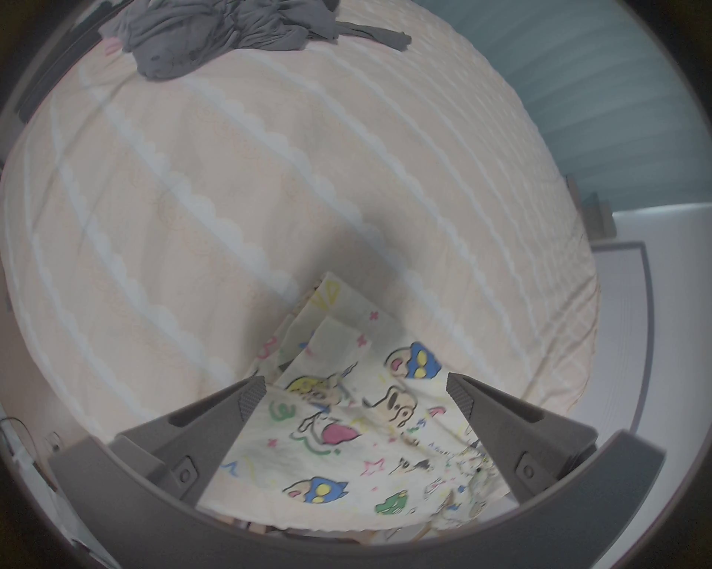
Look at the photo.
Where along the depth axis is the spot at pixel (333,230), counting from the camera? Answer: 14.6 cm
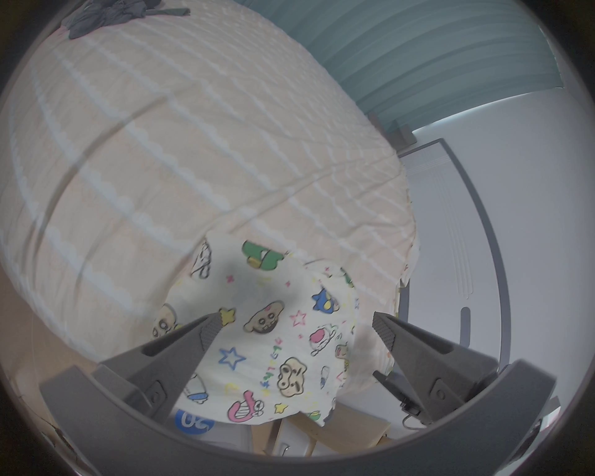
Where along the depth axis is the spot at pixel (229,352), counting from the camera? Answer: 12.9 cm
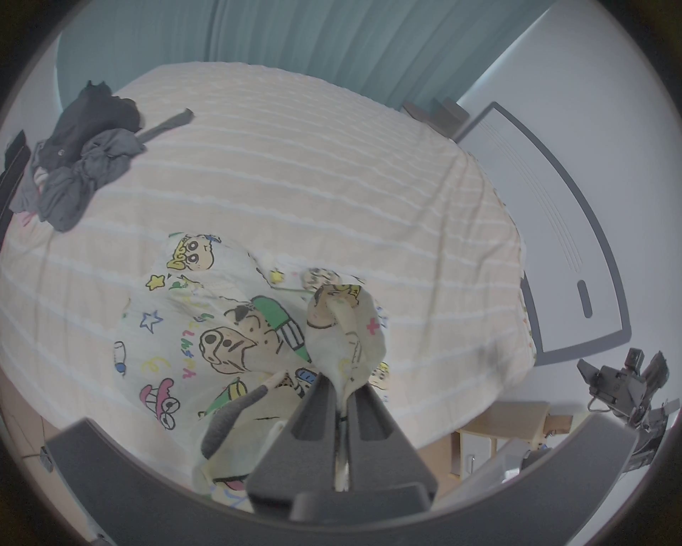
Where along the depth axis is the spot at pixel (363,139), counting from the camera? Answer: 51.3 cm
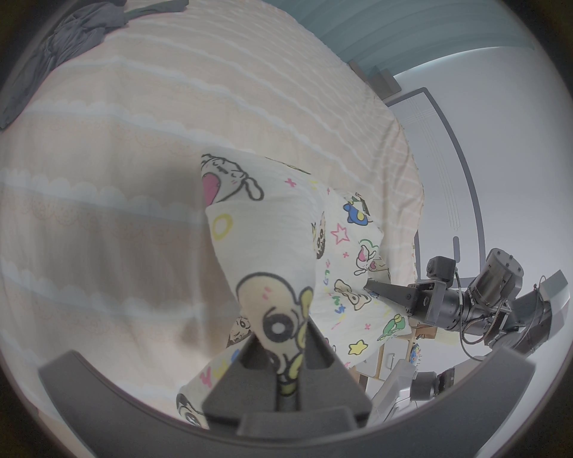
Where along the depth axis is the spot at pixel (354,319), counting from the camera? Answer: 13.3 cm
